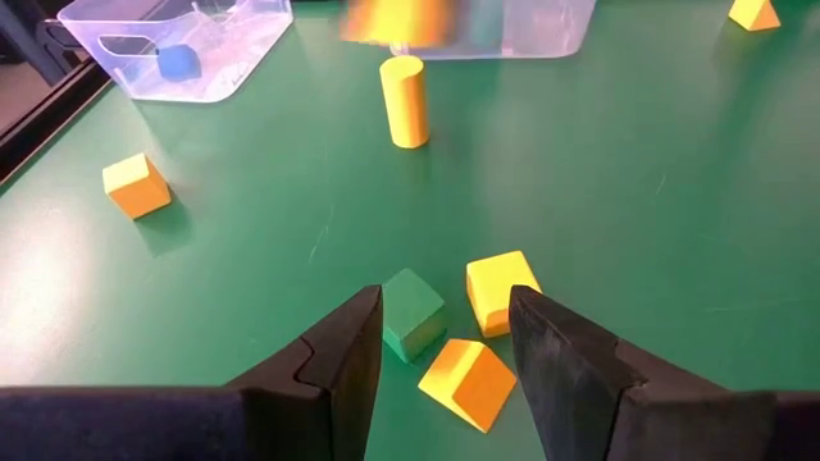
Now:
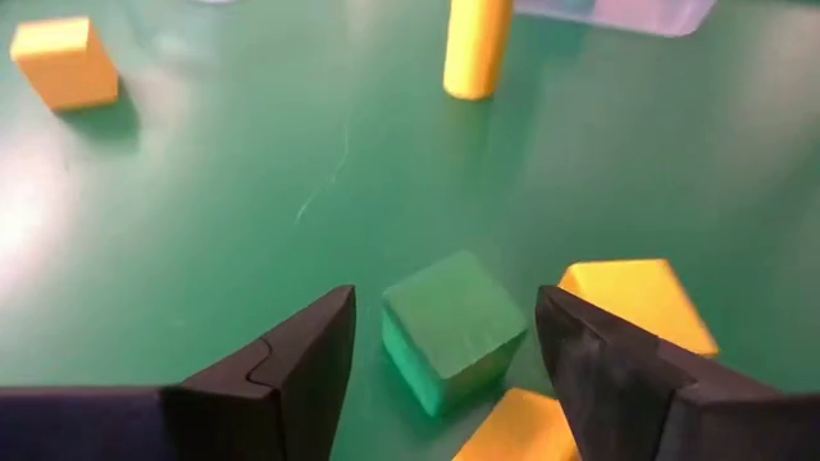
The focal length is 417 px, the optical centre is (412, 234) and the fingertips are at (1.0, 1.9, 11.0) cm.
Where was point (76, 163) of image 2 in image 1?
[156, 252]
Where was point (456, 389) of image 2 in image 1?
[415, 346]
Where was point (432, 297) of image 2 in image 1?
[391, 297]
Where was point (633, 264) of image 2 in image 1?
[503, 259]
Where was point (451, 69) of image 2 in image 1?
[394, 129]
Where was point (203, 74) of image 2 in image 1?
[221, 167]
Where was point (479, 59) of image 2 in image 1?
[410, 118]
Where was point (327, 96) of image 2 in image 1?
[312, 164]
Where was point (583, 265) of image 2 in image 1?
[474, 263]
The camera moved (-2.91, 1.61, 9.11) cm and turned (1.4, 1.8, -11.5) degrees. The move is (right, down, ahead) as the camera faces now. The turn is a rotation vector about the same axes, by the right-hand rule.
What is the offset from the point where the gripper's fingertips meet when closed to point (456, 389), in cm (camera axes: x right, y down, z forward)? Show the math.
Same point in image 1: (415, 346)
Lens distortion: small
With the camera's turn undone = (415, 346) rotated by (-1.4, -1.8, 11.5) degrees = (378, 354)
Shift in x = 378 − 456 = -78 px
Pixels from centre = 378 − 412 = -34 px
Depth = (focal length × move right − pixels from centre × move ahead) ÷ shift = (417 × (-2.91) − (-34) × 9.11) ÷ (-78) = (-1213.47 − (-309.74)) ÷ (-78) = -903.73 ÷ (-78) = 11.6 cm
Right of the camera = (x − centre x) × depth ÷ focal length = (456 − 412) × 11.6 ÷ 417 = 1.2 cm
Down from the camera = (y − centre y) × depth ÷ focal length = (389 − 234) × 11.6 ÷ 417 = 4.3 cm
Offset = (right, down, depth) − fingertips = (1.2, 4.3, 11.6) − (1.0, 1.9, 11.0) = (0.2, 2.4, 0.6) cm
Between the fingers? no
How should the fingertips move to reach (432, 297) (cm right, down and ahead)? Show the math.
Same point in image 1: (391, 297)
Lens distortion: small
With the camera's turn undone = (391, 297) rotated by (-1.4, -1.8, 11.5) degrees = (365, 301)
Shift in x = 365 − 432 = -67 px
Pixels from centre = 365 − 412 = -47 px
Depth = (focal length × move right − pixels from centre × move ahead) ÷ shift = (417 × (-2.91) − (-47) × 9.11) ÷ (-67) = (-1213.47 − (-428.17)) ÷ (-67) = -785.3 ÷ (-67) = 11.7 cm
Right of the camera = (x − centre x) × depth ÷ focal length = (432 − 412) × 11.7 ÷ 417 = 0.6 cm
Down from the camera = (y − centre y) × depth ÷ focal length = (297 − 234) × 11.7 ÷ 417 = 1.8 cm
Offset = (right, down, depth) − fingertips = (0.6, 1.8, 11.7) − (1.0, 1.9, 11.0) = (-0.4, -0.1, 0.7) cm
Between the fingers? maybe
